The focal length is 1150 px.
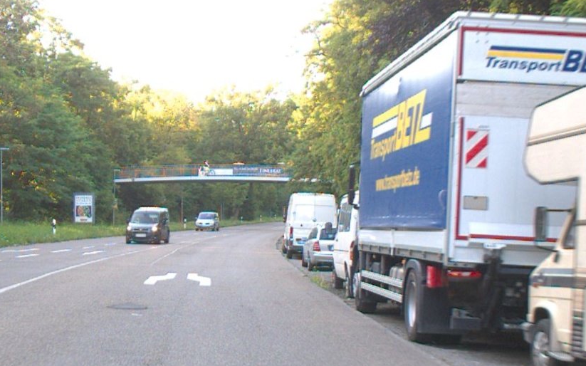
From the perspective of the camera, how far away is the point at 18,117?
76.1 m

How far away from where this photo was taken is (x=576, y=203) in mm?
11866

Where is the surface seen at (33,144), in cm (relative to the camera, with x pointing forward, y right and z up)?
(7610, -1741, 248)

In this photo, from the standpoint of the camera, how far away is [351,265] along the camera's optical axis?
1000 inches

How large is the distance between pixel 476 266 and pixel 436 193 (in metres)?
1.92

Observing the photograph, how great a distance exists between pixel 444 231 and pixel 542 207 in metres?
2.21

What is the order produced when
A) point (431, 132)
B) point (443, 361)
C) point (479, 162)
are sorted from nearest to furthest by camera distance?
point (443, 361), point (479, 162), point (431, 132)

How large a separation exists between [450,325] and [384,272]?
135 inches

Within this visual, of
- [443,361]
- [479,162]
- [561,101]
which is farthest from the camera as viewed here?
[479,162]

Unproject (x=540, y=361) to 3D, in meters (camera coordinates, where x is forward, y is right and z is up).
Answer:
(12.23, 2.58, -1.78)

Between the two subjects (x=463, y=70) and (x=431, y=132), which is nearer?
(x=463, y=70)

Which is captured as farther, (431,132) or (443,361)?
(431,132)

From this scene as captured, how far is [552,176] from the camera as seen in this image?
38.5 ft

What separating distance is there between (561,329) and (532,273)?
1.48 m

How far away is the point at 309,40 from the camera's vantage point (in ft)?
259

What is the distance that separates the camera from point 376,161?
19192mm

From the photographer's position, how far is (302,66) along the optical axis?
7948 centimetres

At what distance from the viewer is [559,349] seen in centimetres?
1161

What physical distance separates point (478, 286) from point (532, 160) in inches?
76.7

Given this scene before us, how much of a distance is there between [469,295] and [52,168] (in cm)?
6717

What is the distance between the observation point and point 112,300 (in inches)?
784

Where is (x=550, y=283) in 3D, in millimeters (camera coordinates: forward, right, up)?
(12128, 2654, -991)
